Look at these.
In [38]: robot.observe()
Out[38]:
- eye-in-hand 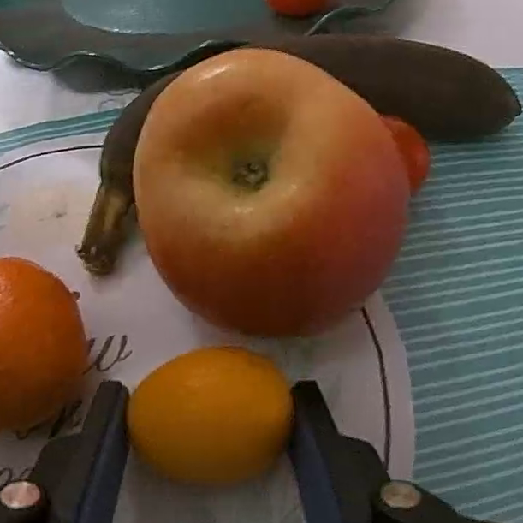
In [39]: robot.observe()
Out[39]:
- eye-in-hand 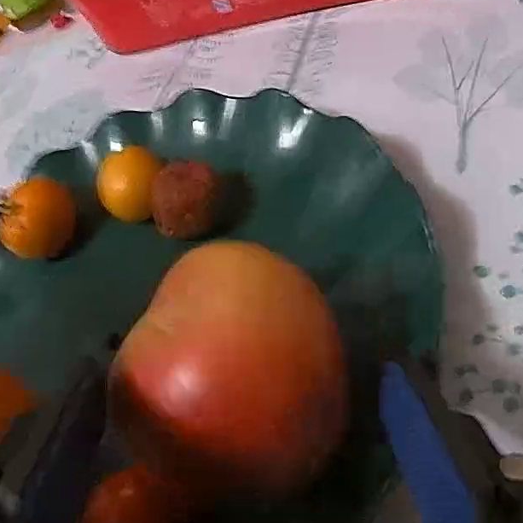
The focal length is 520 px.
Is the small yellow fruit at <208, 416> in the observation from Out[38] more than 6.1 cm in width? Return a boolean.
False

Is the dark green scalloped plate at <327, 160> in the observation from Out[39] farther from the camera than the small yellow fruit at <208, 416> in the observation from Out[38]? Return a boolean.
True

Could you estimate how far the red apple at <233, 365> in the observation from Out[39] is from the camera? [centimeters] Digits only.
10.6

